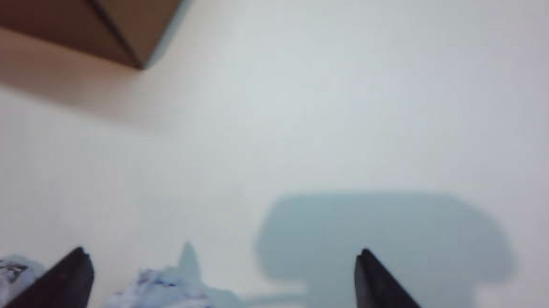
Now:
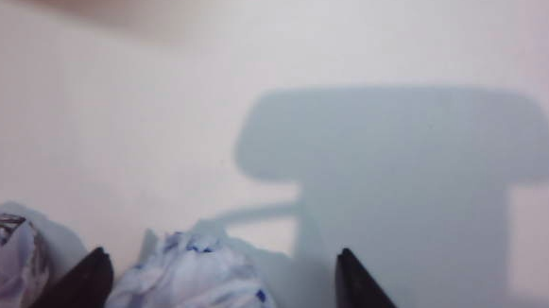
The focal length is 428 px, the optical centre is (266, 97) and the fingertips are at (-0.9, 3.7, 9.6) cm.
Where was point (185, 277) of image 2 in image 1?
[154, 303]
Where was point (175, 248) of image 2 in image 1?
[147, 281]
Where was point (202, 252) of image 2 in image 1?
[168, 286]
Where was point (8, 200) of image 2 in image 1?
[12, 253]
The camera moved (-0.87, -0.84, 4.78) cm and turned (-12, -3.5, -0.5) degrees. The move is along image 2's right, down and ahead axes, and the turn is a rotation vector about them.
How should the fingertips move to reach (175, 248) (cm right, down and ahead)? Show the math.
Match in image 1: (147, 281)
Lens distortion: small
Corrected for the turn = (147, 281) rotated by (12, 3.5, 0.5) degrees = (180, 180)
Disparity in y = 180 - 248 = -68 px
Pixels from centre = 180 - 97 = 83 px
Depth = (focal length * move down - pixels from centre * move ahead) / disparity = (428 * (-0.84) - 83 * 4.78) / (-68) = (-359.52 - 396.74) / (-68) = -756.26 / (-68) = 11.1 cm
Right of the camera = (x - centre x) * depth / focal length = (175 - 266) * 11.1 / 428 = -2.4 cm
Down from the camera = (y - centre y) * depth / focal length = (248 - 97) * 11.1 / 428 = 3.9 cm
Offset = (right, down, depth) - fingertips = (-2.4, 3.9, 11.1) - (-0.9, 3.7, 9.6) = (-1.5, 0.2, 1.5) cm
Between the fingers? maybe
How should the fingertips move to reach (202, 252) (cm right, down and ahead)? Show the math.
Match in image 1: (168, 286)
Lens distortion: small
Corrected for the turn = (168, 286) rotated by (12, 3.5, 0.5) degrees = (200, 184)
Disparity in y = 184 - 252 = -68 px
Pixels from centre = 184 - 97 = 87 px
Depth = (focal length * move down - pixels from centre * move ahead) / disparity = (428 * (-0.84) - 87 * 4.78) / (-68) = (-359.52 - 415.86) / (-68) = -775.38 / (-68) = 11.4 cm
Right of the camera = (x - centre x) * depth / focal length = (202 - 266) * 11.4 / 428 = -1.7 cm
Down from the camera = (y - centre y) * depth / focal length = (252 - 97) * 11.4 / 428 = 4.1 cm
Offset = (right, down, depth) - fingertips = (-1.7, 4.1, 11.4) - (-0.9, 3.7, 9.6) = (-0.8, 0.4, 1.8) cm
Between the fingers? maybe
